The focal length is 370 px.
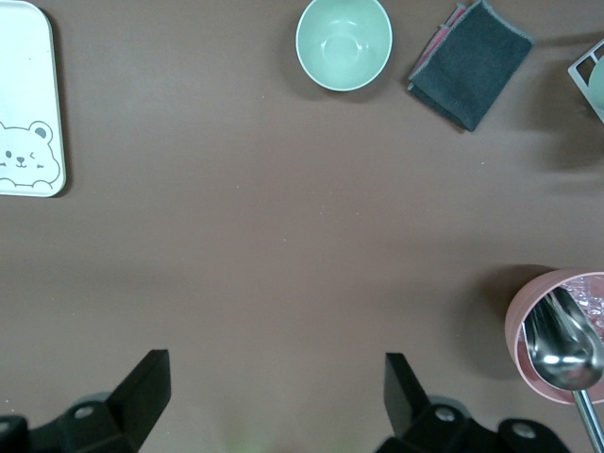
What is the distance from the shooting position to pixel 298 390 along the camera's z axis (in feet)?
2.030

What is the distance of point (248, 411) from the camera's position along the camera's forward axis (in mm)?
631

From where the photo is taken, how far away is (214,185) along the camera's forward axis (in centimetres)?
54.8

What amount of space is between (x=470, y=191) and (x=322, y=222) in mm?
224

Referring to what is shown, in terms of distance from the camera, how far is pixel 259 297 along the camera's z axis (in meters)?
0.585

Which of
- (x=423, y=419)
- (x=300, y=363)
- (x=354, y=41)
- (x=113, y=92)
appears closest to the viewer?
(x=423, y=419)

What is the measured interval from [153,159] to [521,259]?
579mm

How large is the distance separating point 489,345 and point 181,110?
1.978 feet

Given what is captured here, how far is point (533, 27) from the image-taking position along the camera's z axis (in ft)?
1.605

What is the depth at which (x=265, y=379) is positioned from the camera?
616mm

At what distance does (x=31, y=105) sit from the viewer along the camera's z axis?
52.8 centimetres

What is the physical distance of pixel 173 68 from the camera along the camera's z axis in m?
0.514

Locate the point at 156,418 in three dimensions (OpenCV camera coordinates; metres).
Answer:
(-0.057, 0.073, 0.138)

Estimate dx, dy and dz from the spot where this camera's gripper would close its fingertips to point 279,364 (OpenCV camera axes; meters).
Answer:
(-0.030, 0.168, 0.445)

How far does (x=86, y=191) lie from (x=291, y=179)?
1.033 ft

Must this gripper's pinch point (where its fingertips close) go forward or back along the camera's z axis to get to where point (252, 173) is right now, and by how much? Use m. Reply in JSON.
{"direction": "forward", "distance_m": 0.378}

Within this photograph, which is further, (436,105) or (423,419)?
(436,105)

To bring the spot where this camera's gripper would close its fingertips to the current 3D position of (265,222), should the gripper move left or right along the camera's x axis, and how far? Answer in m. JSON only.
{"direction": "left", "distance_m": 0.048}

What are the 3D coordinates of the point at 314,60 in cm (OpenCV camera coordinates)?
(1.4, -22.5, 49.0)

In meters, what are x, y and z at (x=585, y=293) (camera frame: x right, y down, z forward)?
(0.417, 0.098, 0.536)

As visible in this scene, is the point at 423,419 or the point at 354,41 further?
the point at 354,41

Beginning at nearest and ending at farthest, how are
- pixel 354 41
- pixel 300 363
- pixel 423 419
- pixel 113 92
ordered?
1. pixel 423 419
2. pixel 354 41
3. pixel 113 92
4. pixel 300 363

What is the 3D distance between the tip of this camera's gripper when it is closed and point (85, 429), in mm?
82

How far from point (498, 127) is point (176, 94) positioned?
46.3 centimetres

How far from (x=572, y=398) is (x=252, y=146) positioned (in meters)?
0.583

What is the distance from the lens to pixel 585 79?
500 millimetres
